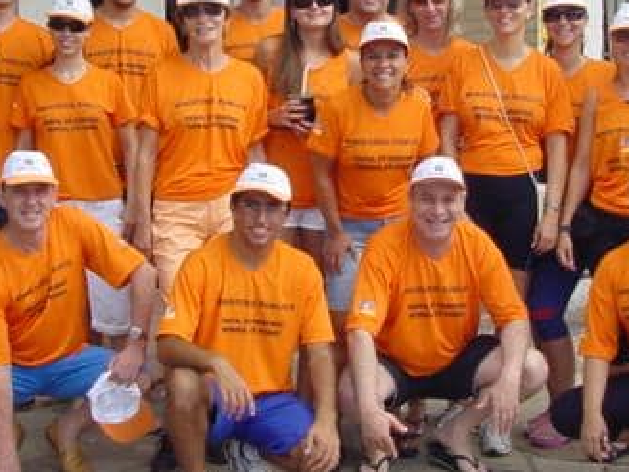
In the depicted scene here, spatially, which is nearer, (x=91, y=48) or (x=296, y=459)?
(x=296, y=459)

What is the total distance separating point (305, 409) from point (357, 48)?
163 cm

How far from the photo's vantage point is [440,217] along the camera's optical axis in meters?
5.09

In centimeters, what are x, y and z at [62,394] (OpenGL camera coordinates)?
(-96, -60, -537)

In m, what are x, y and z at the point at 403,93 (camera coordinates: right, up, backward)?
(0.36, 0.57, -5.52)

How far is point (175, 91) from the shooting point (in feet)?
18.1

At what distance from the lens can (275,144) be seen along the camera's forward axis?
577 centimetres

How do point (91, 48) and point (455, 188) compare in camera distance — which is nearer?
point (455, 188)

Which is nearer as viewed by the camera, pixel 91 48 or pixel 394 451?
pixel 394 451

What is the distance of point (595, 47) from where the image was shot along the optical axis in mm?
10313

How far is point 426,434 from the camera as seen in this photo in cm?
598

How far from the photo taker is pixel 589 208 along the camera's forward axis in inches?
223

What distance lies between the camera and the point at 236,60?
225 inches

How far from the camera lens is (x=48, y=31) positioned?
607 cm

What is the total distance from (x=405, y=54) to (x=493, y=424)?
1.46m

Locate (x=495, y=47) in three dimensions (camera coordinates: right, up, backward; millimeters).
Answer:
(751, 783, -5714)

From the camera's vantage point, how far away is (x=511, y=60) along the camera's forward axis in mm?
5674

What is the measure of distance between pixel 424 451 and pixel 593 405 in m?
1.02

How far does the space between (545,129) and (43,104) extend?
6.74ft

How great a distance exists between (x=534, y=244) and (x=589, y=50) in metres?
4.95

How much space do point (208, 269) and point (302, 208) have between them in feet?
2.98
